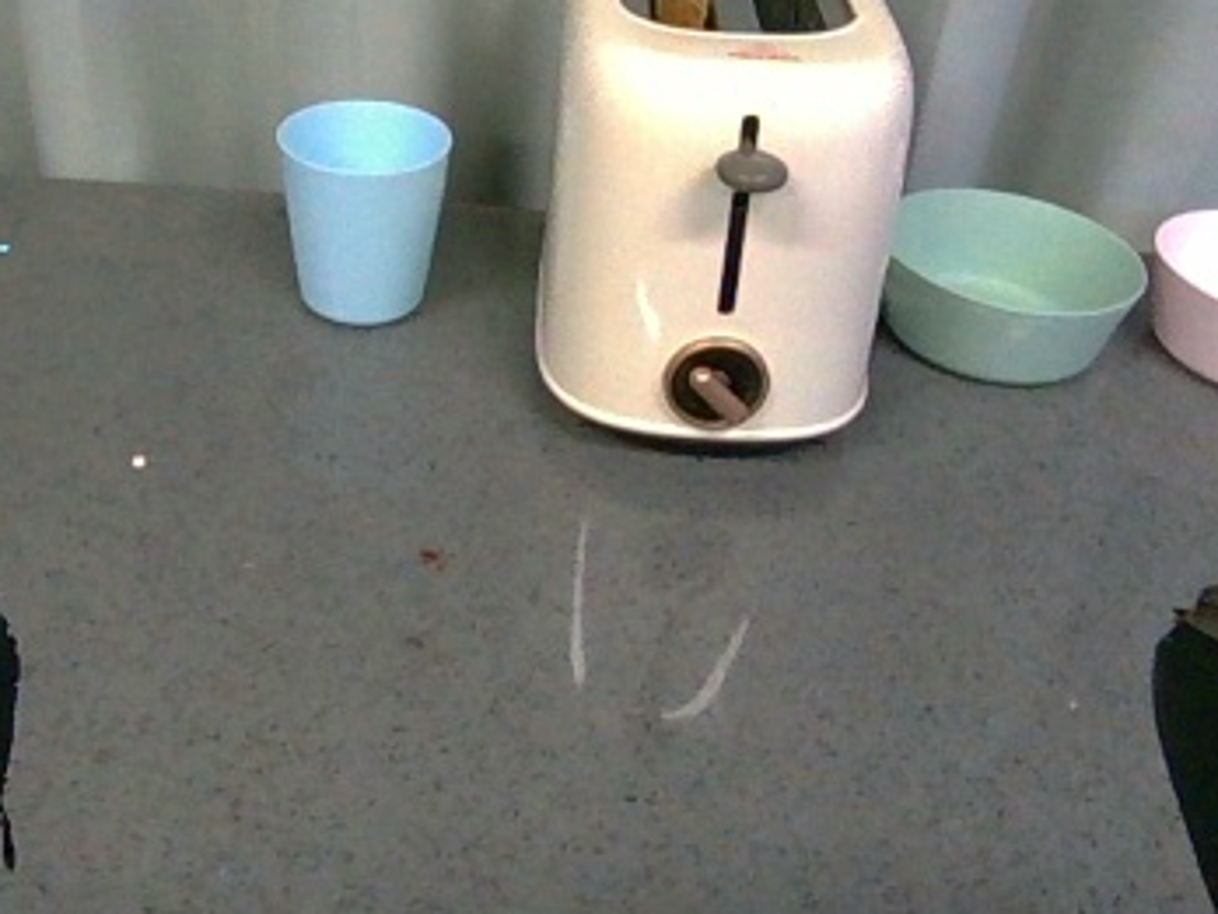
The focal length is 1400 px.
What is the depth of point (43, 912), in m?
0.376
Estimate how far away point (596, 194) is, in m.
0.514
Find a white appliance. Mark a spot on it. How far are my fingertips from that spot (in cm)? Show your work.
Where the fingertips would meet: pixel (579, 641), depth ≈ 10.2 cm
White appliance: pixel (726, 159), depth ≈ 47.1 cm
Forward = object depth - fingertip depth = 47.1 - 10.2 = 36.9 cm
Right of the fingertips ≈ 8.2 cm
Down from the fingertips ≈ -8.4 cm
Straight-line distance = √(forward² + right² + down²) = √(36.9² + 8.2² + (-8.4)²) = 38.7 cm
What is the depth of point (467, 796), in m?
0.415
